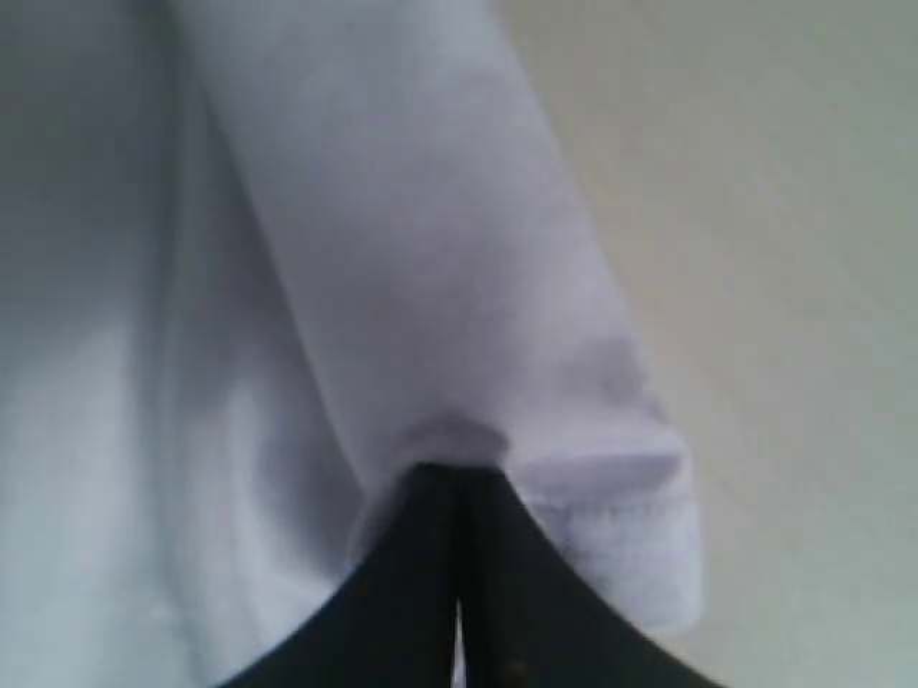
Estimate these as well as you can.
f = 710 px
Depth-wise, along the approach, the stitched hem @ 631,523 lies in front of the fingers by 1.4cm.
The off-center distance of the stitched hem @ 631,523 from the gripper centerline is 3.5cm to the right.
